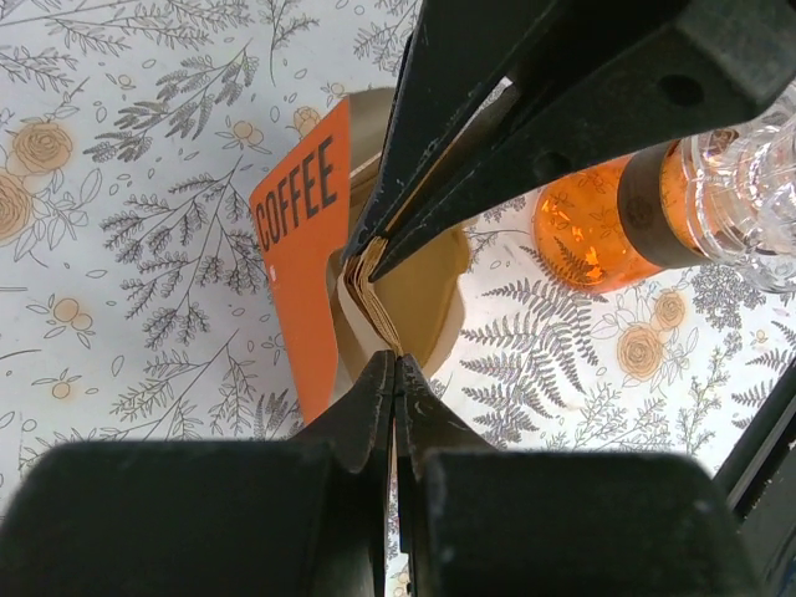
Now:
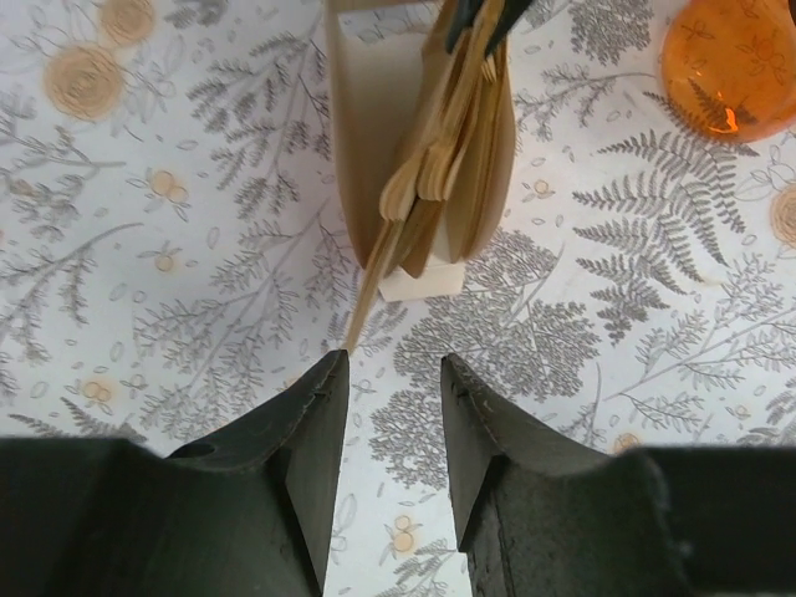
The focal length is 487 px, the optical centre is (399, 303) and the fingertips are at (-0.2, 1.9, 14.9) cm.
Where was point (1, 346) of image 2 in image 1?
out of view
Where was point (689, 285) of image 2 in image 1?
[555, 410]
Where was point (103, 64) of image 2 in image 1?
[12, 189]
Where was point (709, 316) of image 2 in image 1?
[570, 436]
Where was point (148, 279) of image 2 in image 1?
[42, 406]
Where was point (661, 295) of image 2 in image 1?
[532, 419]
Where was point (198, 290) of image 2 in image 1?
[97, 418]
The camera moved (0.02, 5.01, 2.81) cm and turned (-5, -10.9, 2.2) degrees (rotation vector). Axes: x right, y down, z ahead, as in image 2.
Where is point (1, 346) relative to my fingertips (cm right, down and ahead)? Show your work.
In image 1: out of view, so can't triangulate
Depth ≈ 25.4 cm
Right of the camera ≈ -21.1 cm
Down from the camera ≈ 2.3 cm
Offset = (right, down, depth) − fingertips = (-21.1, 2.3, 25.4) − (-0.2, 1.9, 14.9) = (-20.9, 0.4, 10.5) cm
Between the fingers? no
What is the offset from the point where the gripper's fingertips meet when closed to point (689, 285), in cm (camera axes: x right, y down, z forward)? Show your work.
In image 1: (555, 410)
Lens distortion: small
With the camera's turn undone = (555, 410) rotated by (5, 10.9, -2.2) degrees = (665, 365)
Shift in y = 365 − 285 = 80 px
Pixels from centre = 365 − 303 = 62 px
Depth = (focal length × move down − pixels from centre × move ahead) ÷ shift = (487 × 5.01 − 62 × 2.81) ÷ 80 = (2439.87 − 174.22) ÷ 80 = 2265.65 ÷ 80 = 28.3 cm
Right of the camera ≈ 17.0 cm
Down from the camera ≈ -1.0 cm
Offset = (right, down, depth) − fingertips = (17.0, -1.0, 28.3) − (-0.2, 1.9, 14.9) = (17.2, -2.9, 13.4) cm
Between the fingers? no
